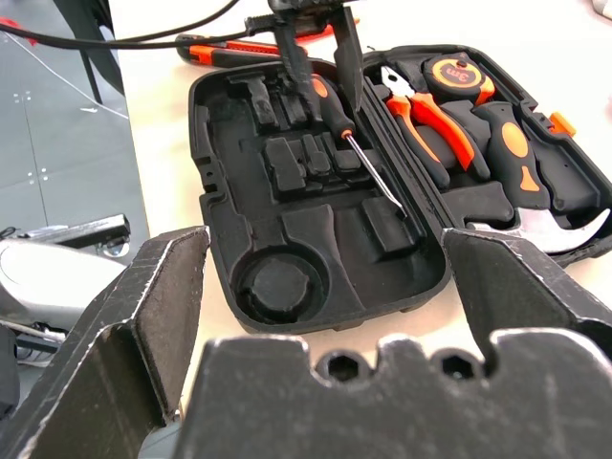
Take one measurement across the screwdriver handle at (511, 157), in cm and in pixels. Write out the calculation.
True span ≈ 3.3 cm
Edge pixels: (491, 165), (532, 150)
Apparent span = √((532 - 491)² + (165 - 150)²) = 44 px
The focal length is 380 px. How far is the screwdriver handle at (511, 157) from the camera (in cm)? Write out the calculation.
Distance from the camera = focal length · true span / apparent span = 380 · 3.3 / 44 = 28.5 cm
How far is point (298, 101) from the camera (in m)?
0.33
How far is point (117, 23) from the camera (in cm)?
42.2
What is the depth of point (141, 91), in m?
0.35
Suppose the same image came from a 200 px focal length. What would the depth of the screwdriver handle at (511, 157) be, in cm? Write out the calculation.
Distance from the camera = focal length · true span / apparent span = 200 · 3.3 / 44 = 15.0 cm
